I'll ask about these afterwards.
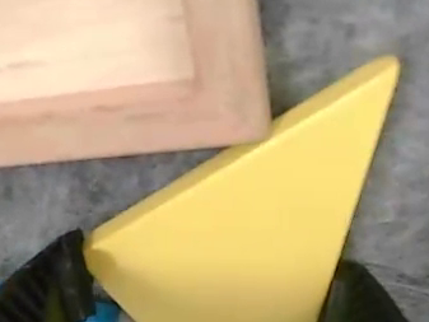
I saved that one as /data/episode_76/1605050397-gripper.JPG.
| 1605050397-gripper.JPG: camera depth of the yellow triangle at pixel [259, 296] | 11.0 centimetres |
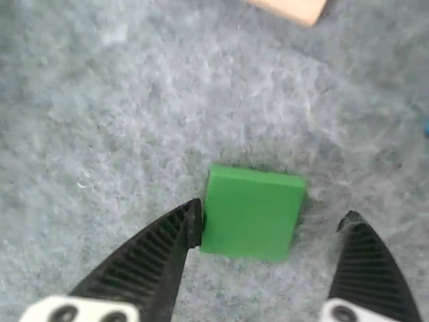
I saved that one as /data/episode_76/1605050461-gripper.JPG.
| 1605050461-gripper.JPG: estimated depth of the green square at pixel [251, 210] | 11.3 centimetres |
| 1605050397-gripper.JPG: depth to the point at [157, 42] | 9.5 centimetres |
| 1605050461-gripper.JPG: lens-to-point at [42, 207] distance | 12.4 centimetres |
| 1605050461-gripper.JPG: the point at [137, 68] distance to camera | 10.6 centimetres |
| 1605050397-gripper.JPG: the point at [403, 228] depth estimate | 10.8 centimetres |
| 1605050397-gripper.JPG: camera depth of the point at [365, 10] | 9.0 centimetres |
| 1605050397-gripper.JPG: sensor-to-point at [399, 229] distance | 10.8 centimetres |
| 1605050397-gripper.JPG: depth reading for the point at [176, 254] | 10.7 centimetres |
